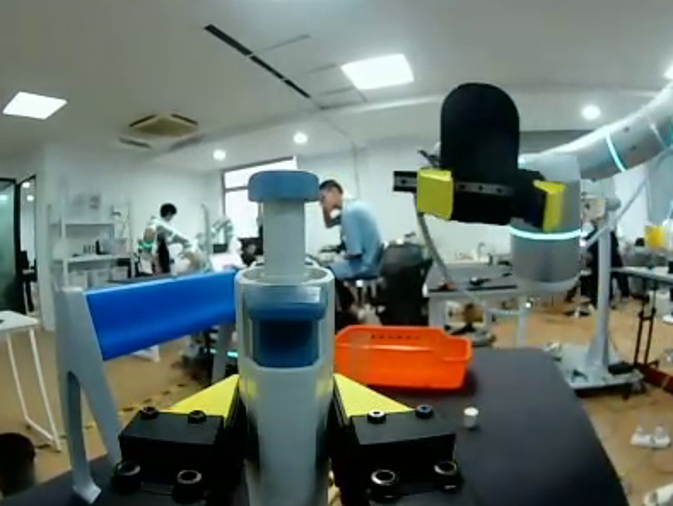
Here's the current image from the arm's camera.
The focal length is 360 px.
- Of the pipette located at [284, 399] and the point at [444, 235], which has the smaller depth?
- The pipette located at [284, 399].
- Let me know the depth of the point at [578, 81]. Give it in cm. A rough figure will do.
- Roughly 312 cm.
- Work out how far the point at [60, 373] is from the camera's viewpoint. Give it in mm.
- Roughly 263 mm.
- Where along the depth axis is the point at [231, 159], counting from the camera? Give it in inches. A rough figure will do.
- Roughly 226 in.
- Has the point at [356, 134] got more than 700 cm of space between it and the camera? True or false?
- False.
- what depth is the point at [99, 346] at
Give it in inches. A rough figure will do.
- Roughly 11 in.
